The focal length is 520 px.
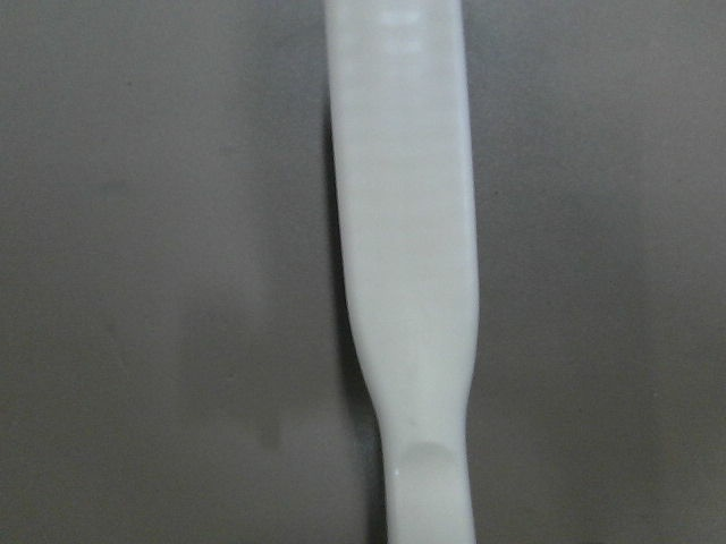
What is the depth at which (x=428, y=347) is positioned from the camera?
0.521 ft

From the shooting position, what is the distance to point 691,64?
20.1 cm

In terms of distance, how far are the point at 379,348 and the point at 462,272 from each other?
0.113 ft

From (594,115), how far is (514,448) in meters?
0.134

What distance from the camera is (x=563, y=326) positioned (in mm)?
205

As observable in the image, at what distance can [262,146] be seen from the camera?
0.685ft

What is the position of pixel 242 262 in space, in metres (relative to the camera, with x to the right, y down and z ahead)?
(-0.049, -0.003, 0.210)

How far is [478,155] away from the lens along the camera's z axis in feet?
0.672

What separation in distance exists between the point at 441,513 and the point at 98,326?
15.1cm

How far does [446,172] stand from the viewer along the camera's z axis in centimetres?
16.1

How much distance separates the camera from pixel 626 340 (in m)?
0.204

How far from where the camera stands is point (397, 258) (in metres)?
0.160

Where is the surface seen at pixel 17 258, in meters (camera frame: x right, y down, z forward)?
(-0.142, -0.005, 0.214)

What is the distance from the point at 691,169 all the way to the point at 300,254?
0.155m

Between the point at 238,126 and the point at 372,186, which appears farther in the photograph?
the point at 238,126

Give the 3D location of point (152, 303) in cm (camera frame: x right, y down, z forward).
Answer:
(-8.5, 1.3, 21.2)

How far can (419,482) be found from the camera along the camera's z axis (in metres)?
0.157

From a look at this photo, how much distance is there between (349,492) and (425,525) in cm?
5.9

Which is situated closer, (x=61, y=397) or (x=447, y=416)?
(x=447, y=416)

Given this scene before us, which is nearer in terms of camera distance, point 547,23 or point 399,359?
point 399,359

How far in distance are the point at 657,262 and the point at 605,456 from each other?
78mm
